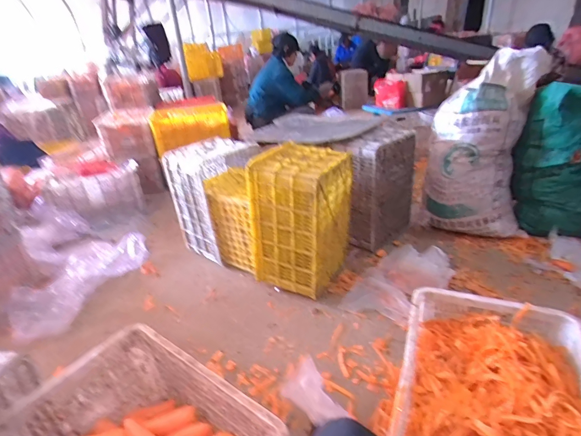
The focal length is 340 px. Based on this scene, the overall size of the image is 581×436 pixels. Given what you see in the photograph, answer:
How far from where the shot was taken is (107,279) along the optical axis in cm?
147.6

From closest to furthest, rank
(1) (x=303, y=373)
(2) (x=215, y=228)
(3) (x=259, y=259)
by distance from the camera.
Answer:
(1) (x=303, y=373), (3) (x=259, y=259), (2) (x=215, y=228)

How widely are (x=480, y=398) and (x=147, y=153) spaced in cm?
228.1

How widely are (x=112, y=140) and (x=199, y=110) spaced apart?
1.970 ft

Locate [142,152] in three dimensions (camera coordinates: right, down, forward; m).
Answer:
(-1.008, -0.443, 2.336)

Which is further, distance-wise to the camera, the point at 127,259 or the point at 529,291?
the point at 127,259

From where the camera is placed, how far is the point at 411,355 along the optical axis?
733 millimetres

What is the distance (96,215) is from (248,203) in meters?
1.179

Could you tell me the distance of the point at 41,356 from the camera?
1.172 metres

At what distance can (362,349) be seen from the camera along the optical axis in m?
1.080

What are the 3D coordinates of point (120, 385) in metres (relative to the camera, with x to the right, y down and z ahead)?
(-0.432, 0.427, 0.875)

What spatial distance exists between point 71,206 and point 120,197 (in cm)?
25.2

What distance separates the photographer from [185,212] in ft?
5.145

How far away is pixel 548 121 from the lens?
1371 millimetres

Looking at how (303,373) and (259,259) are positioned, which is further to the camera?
(259,259)

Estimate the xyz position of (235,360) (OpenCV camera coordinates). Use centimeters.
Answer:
(-17.5, 45.3, 108.9)

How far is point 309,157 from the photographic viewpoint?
1.258 meters

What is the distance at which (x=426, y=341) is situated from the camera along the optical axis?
0.849 metres

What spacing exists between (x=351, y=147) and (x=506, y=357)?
94.9cm

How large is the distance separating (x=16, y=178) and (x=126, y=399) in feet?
6.343

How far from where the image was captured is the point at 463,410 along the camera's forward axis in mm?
675

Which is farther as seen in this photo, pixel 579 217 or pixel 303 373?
pixel 579 217

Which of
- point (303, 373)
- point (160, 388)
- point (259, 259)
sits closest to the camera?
point (303, 373)
